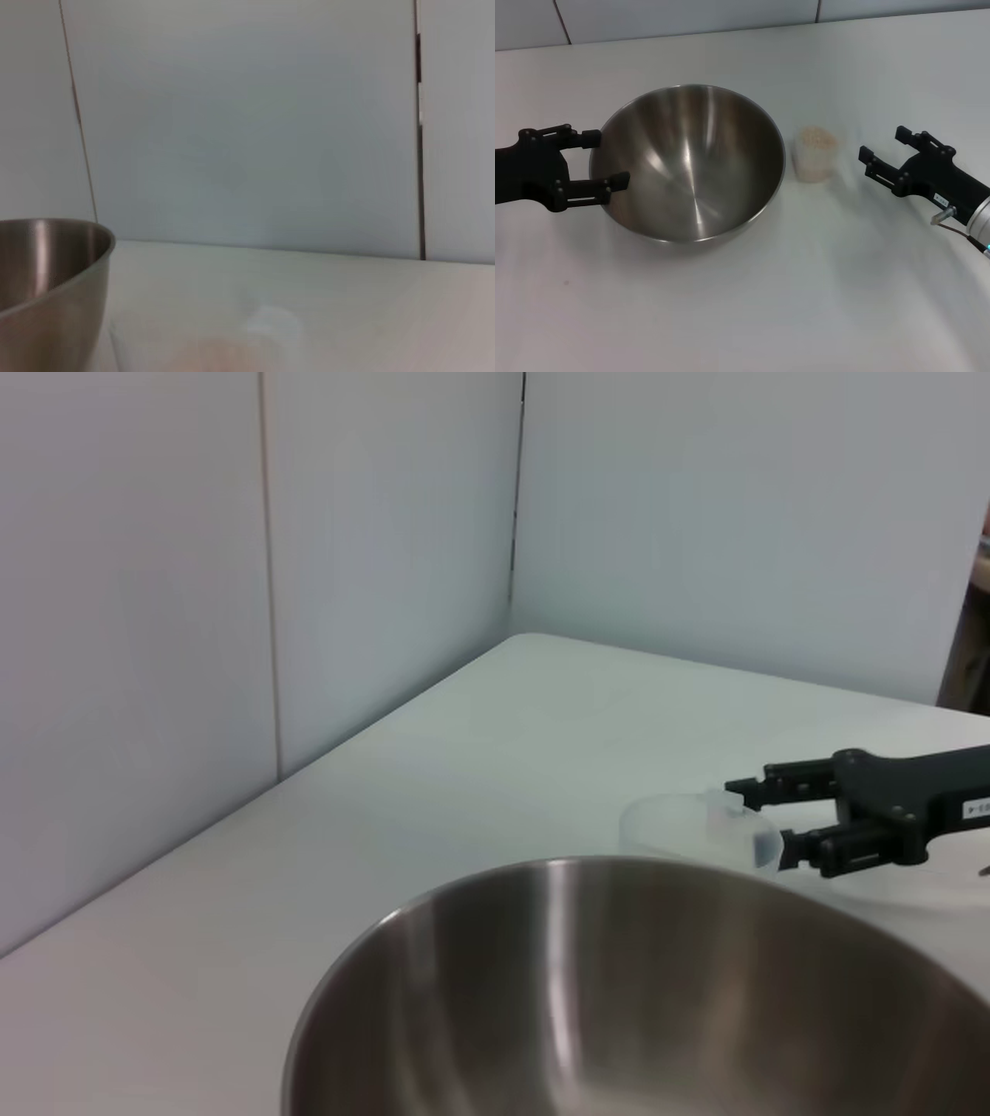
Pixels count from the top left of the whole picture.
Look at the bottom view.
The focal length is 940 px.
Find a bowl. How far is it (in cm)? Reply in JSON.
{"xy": [619, 995], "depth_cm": 37.1}
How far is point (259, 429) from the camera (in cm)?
52.4
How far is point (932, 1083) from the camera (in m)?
0.312
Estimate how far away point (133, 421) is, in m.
0.444
